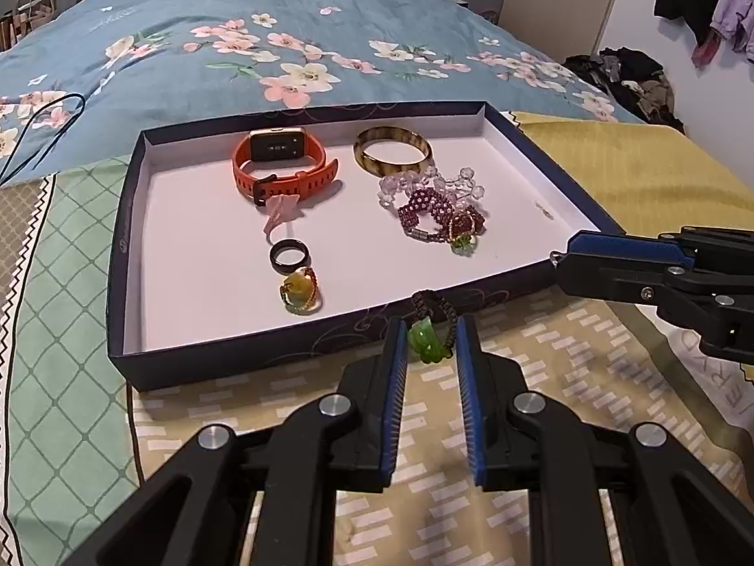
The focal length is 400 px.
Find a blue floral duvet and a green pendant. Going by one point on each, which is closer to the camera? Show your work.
Blue floral duvet: pixel (195, 34), depth ≈ 57.2 cm
Green pendant: pixel (423, 339), depth ≈ 12.6 cm
Compare the depths: 12.6 < 57.2
Answer: green pendant
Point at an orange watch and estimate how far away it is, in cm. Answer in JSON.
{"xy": [289, 142], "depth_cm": 27.2}
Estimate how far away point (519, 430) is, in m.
0.07
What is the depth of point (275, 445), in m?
0.07
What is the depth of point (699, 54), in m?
1.29
